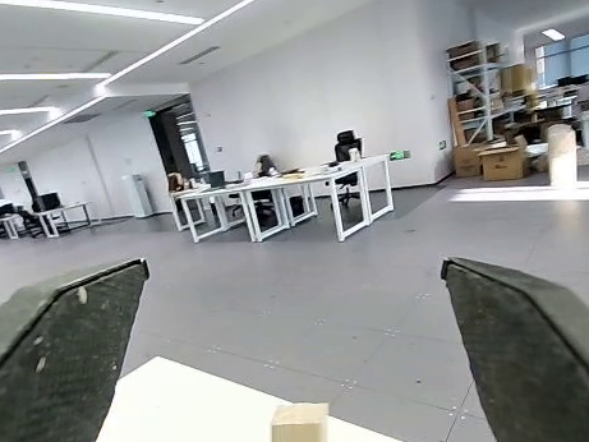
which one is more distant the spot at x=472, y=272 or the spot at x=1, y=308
spot at x=472, y=272
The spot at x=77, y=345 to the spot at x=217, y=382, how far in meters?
0.685
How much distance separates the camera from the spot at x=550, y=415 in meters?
0.059
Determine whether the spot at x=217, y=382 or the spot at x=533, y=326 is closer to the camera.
spot at x=533, y=326
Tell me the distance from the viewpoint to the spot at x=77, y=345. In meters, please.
0.071
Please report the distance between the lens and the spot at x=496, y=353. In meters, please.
0.075
